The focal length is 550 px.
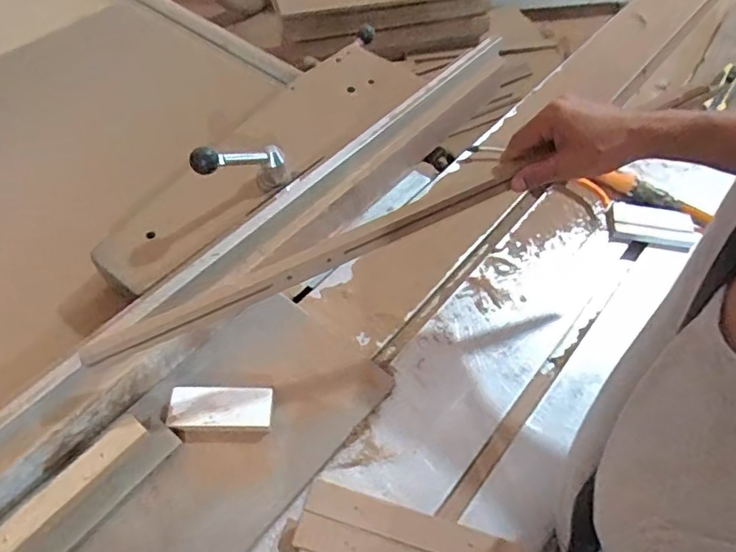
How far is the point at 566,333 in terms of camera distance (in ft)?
2.089

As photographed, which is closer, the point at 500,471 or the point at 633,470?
the point at 633,470

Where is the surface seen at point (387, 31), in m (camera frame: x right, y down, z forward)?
(0.071, -0.880, 1.973)

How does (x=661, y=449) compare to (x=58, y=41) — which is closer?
(x=661, y=449)

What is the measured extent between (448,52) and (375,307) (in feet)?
5.852

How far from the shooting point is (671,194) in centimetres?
73.9

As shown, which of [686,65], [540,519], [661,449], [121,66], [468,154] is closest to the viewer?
[661,449]

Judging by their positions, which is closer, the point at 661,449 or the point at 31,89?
the point at 661,449

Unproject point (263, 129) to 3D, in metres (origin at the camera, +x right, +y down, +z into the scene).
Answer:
(-0.144, -0.203, 0.761)

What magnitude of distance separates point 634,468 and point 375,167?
529mm

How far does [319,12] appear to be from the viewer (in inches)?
72.69

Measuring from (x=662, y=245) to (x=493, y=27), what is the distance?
1760mm

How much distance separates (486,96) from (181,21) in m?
0.645

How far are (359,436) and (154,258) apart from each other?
11.88 inches

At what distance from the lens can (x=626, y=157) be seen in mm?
482

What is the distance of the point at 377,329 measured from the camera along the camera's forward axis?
62.4cm

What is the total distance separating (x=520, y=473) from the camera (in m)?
0.537

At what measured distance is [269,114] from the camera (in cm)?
77.1

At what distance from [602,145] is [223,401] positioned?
42.8 cm

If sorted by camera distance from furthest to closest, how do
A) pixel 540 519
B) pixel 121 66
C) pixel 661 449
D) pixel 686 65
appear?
pixel 121 66 > pixel 686 65 > pixel 540 519 > pixel 661 449

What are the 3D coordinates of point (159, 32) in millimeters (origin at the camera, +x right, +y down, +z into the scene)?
(-405, -474, 1066)

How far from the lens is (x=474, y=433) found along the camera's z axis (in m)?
0.563

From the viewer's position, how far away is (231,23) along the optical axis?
2.541 m
